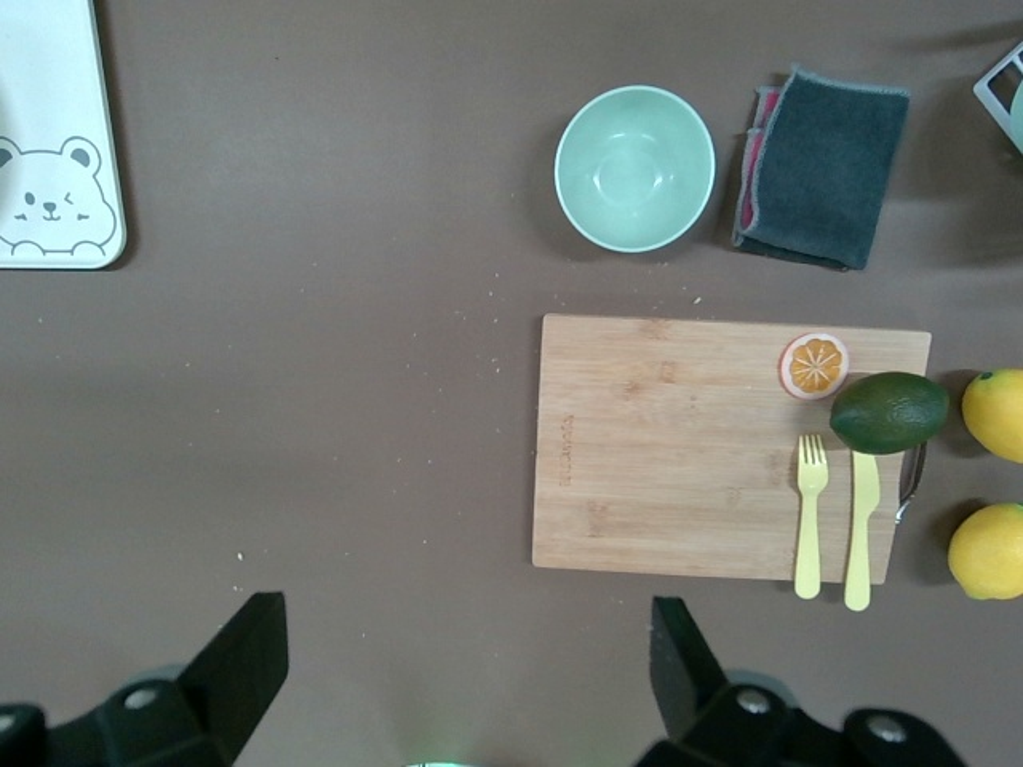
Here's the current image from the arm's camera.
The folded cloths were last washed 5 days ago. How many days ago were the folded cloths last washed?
The folded cloths were last washed 5 days ago.
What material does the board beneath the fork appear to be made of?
It appears to be made of wood or bamboo.
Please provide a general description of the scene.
A brownish-grey surface holds a light green bowl, folded cloths, and a board with a yellow fork and knife, a citrus slice and a dark green fruit. Two yellow fruits lie at the right, and a white object with a bear drawing is at the upper left. Black gripper parts are visible along the bottom edge, and small crumbs are scattered across the surface.
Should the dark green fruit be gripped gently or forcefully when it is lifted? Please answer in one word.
Gently
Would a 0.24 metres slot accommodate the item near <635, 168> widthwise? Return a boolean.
true
